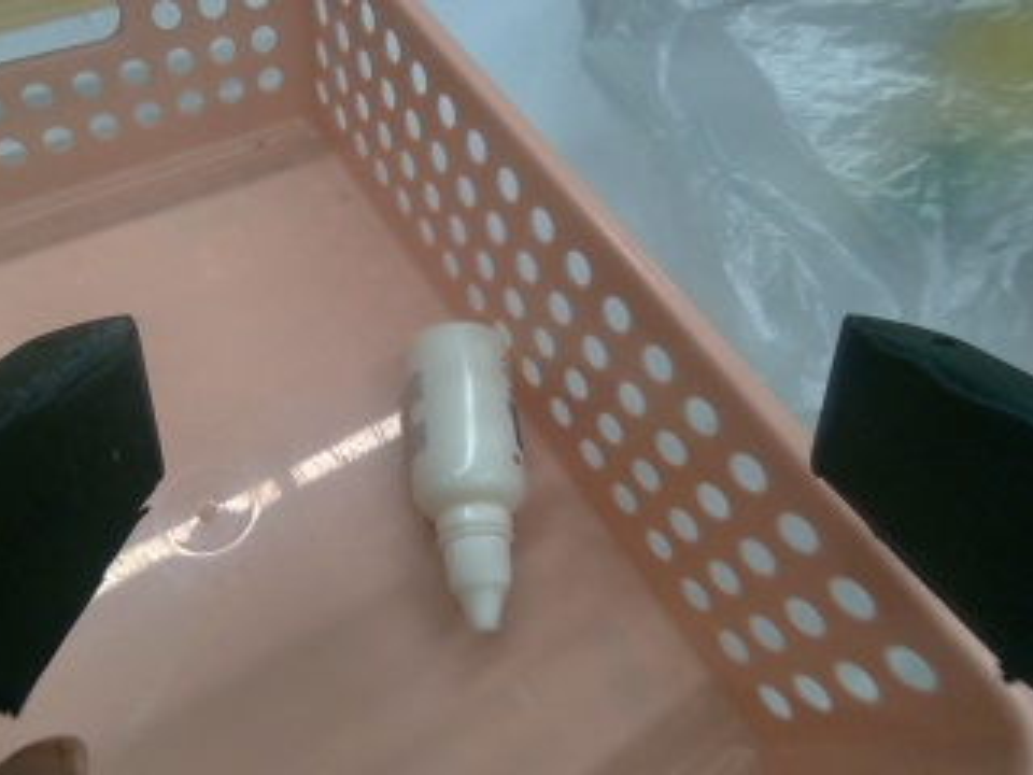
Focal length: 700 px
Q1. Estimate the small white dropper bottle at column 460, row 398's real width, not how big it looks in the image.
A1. Around 28 mm

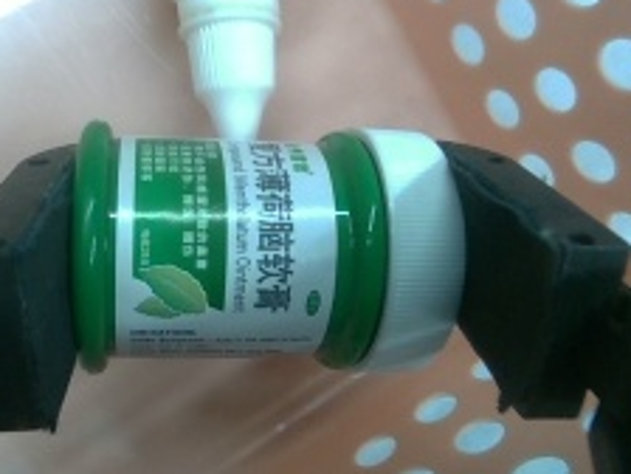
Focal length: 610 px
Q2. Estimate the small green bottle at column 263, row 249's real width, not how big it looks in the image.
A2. Around 30 mm

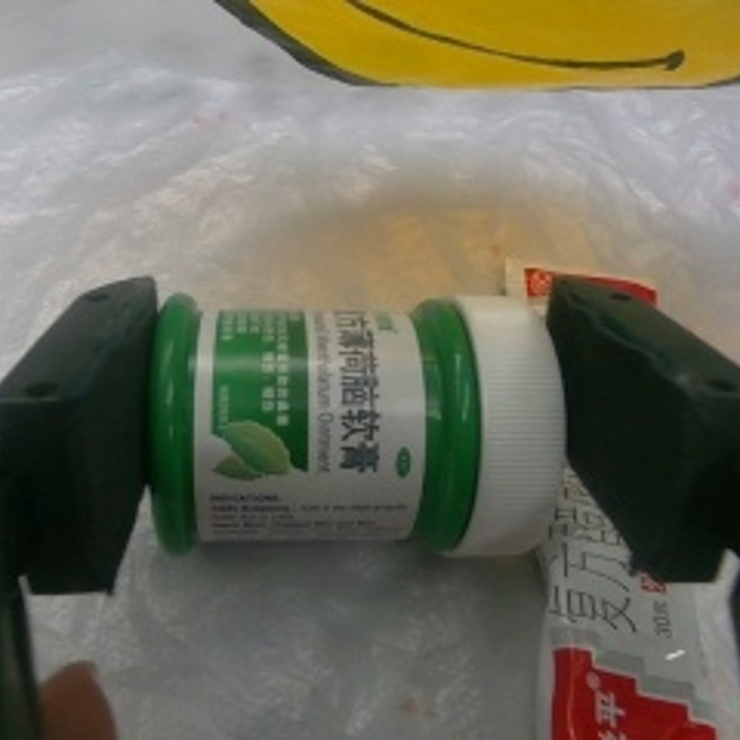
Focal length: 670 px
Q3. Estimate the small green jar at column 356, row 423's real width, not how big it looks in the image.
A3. Around 29 mm

